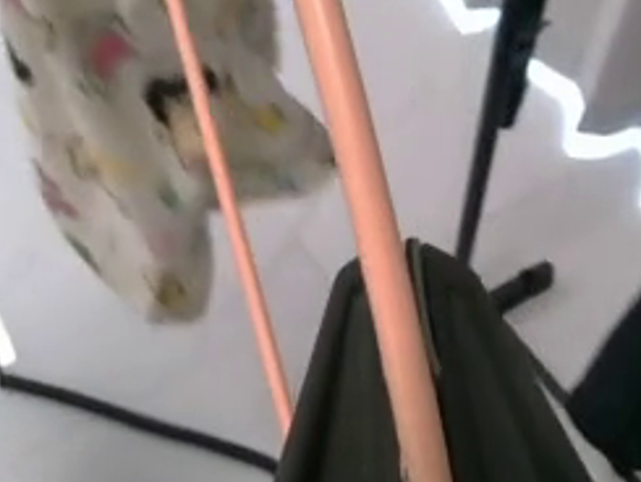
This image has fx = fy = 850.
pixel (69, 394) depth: 1.233 metres.
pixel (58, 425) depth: 1.214 metres.
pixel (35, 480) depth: 1.174 metres.
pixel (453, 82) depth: 1.525 metres.
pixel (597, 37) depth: 1.382 metres.
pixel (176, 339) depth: 1.278 metres.
